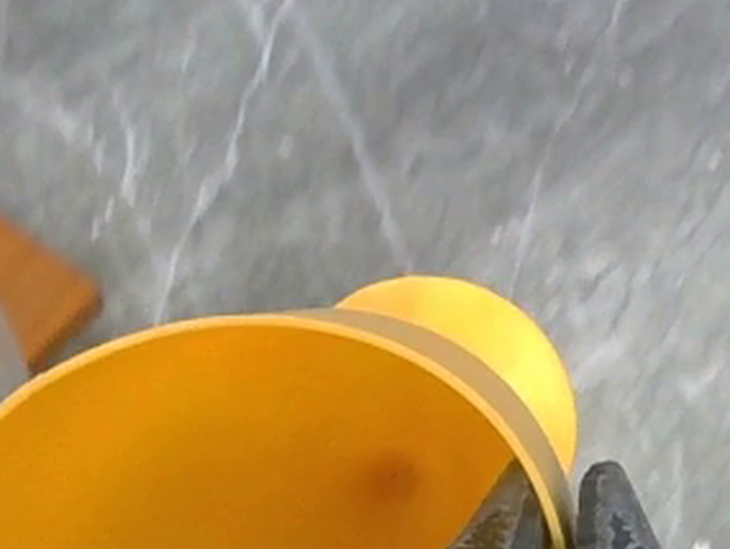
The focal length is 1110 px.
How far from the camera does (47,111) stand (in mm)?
549

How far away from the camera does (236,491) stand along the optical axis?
6.32 inches

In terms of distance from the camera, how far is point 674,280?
54.3 centimetres

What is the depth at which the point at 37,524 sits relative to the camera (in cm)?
14.2

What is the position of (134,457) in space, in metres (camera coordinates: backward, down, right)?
(-0.151, 0.024, -0.029)

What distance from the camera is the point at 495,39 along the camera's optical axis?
0.598 meters

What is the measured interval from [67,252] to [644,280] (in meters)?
0.264

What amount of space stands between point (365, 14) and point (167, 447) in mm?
471

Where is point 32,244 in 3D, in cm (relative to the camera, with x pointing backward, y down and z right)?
(-49.5, -1.1, -13.2)

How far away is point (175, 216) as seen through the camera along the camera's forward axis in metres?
0.531

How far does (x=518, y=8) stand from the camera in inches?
24.02

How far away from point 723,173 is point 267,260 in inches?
9.59

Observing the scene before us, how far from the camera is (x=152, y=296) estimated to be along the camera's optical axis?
0.512 meters

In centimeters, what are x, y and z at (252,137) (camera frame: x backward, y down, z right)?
(-55.5, -6.4, -5.0)

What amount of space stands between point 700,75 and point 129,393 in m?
0.522

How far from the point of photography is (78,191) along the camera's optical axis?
0.532 m
